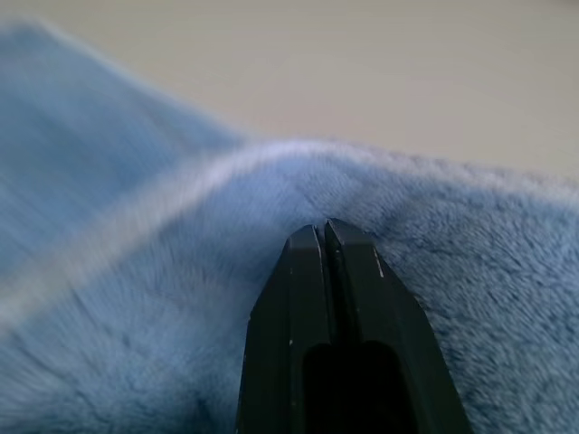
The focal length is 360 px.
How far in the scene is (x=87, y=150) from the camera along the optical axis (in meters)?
0.12

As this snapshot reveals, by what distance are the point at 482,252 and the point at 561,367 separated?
0.03 metres

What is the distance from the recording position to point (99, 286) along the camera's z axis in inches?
3.15

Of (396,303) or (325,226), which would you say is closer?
(396,303)

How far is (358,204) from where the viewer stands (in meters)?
0.10

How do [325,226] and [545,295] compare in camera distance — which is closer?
[545,295]

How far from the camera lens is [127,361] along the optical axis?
0.237 feet

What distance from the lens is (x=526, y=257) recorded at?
7.5 cm

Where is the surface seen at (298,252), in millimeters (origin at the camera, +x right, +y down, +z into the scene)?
(3, 8, 77)

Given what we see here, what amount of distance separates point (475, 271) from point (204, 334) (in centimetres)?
6.1

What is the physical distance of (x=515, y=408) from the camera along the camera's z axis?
0.211 ft

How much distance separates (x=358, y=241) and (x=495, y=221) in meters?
0.03

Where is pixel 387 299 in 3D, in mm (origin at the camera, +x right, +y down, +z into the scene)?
(18, 15, 65)

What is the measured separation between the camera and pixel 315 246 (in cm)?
7.9

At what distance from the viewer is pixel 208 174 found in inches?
3.91

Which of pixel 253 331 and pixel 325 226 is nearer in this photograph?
pixel 253 331

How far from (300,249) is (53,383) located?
0.06 metres

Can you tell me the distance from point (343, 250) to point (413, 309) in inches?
0.69

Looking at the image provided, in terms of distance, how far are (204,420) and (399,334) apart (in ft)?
0.14

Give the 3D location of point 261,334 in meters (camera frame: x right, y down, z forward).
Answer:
(-0.004, 0.021, 0.063)

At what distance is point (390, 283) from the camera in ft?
0.22
